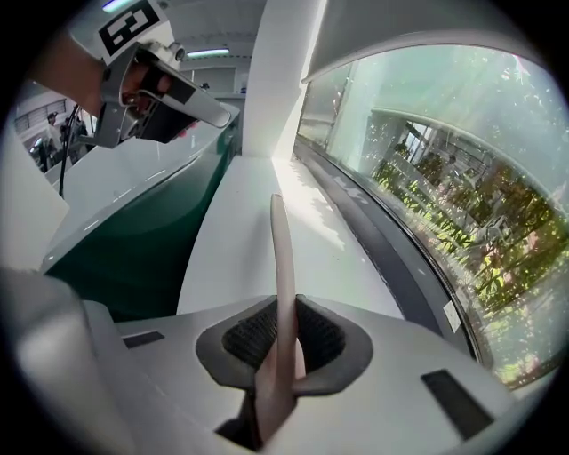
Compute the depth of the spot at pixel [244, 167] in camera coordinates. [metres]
0.41 m.
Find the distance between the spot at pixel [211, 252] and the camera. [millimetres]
170 mm.
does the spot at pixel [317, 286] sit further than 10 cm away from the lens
Yes.
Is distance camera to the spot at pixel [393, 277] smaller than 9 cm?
No.
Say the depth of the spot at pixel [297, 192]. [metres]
0.34 m.
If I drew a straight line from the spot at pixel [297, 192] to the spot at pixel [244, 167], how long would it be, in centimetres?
21 cm.
